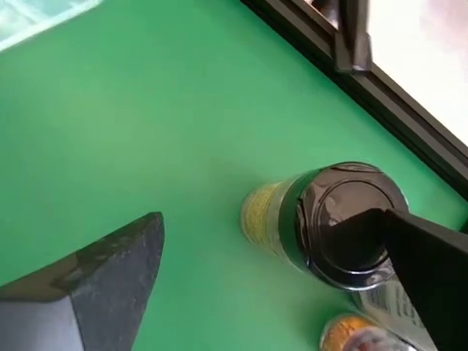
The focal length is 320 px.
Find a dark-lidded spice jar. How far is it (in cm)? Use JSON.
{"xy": [299, 210], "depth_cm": 11.0}
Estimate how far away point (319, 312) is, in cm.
19.1
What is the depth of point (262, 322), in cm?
18.6
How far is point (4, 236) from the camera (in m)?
0.170
